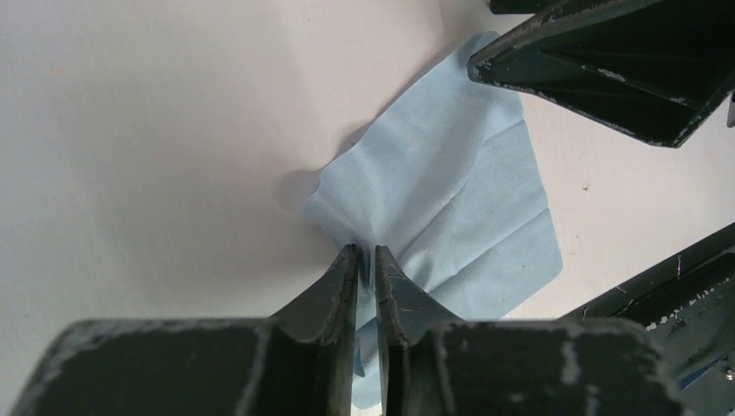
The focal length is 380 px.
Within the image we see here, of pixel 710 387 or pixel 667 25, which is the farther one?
pixel 710 387

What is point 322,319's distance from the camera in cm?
7.8

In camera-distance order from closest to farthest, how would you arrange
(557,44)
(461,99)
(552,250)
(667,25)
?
(667,25), (557,44), (461,99), (552,250)

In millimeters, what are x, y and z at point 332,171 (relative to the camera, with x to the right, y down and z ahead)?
(-15, -16, 146)

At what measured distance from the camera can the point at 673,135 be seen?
0.416ft

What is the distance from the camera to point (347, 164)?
5.85 inches

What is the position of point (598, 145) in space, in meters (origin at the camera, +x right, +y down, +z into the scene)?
(0.130, -0.038, 0.212)

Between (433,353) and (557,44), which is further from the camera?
(557,44)

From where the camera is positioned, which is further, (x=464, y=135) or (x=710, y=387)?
(x=710, y=387)

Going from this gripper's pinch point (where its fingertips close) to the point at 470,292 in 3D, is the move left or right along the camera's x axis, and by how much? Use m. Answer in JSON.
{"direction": "right", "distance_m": 0.051}

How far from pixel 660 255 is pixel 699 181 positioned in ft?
0.208

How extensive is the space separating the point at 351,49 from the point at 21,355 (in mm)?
148

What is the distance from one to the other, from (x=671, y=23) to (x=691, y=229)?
22.6 cm

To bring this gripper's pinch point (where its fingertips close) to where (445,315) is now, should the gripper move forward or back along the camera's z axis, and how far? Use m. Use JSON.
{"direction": "back", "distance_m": 0.067}

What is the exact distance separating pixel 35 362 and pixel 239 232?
0.104 meters

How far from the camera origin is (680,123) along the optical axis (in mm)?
123

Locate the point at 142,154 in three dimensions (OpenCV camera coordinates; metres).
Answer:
(-0.073, -0.018, 0.119)

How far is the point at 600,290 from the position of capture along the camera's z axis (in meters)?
0.228

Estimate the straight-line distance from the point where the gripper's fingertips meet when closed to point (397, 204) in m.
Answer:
0.027

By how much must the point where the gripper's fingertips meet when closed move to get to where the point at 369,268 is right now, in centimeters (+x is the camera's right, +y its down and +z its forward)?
(0.2, 0.6, 0.7)

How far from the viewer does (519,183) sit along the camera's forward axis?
0.619ft

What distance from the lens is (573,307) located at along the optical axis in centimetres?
21.9

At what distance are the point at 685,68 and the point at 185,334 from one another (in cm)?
14.5

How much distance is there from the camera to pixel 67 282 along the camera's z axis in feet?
0.377

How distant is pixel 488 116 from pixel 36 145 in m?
0.167

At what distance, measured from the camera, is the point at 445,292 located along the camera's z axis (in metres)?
0.178

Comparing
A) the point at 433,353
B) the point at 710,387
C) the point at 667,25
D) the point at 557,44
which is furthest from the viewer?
the point at 710,387
